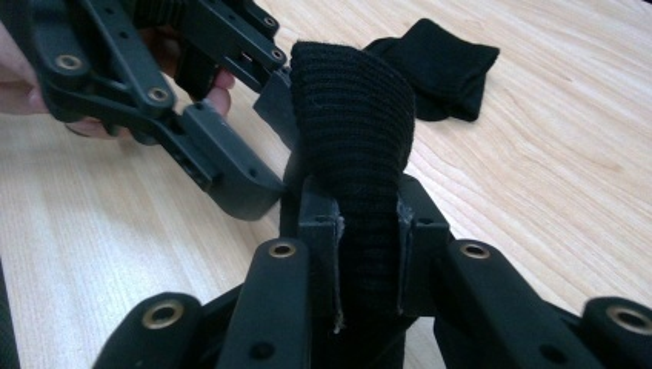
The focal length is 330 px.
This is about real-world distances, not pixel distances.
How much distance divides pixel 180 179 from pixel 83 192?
5.8cm

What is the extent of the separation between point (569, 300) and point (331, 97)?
0.181 meters

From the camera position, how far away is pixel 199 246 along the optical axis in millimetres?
189

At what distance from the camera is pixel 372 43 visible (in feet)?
0.915

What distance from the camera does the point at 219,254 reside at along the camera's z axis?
188 mm

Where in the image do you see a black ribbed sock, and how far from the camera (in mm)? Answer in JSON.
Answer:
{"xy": [352, 114], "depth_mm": 83}

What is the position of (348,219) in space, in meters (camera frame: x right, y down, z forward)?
(0.006, 0.008, 0.081)

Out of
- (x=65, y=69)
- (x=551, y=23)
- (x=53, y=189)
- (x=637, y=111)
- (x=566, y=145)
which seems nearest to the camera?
(x=65, y=69)

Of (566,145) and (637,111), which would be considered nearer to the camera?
(566,145)

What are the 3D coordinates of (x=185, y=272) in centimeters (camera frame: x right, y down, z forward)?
(-7.6, 4.8, 18.1)

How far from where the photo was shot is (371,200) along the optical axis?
0.082 meters

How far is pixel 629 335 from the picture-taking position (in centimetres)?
5.2

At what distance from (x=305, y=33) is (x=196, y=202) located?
19.5 centimetres

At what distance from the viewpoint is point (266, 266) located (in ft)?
0.215

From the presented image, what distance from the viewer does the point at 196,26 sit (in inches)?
6.32

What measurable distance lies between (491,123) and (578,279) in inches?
4.70

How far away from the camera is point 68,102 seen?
0.120 m

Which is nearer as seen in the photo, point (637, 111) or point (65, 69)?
point (65, 69)
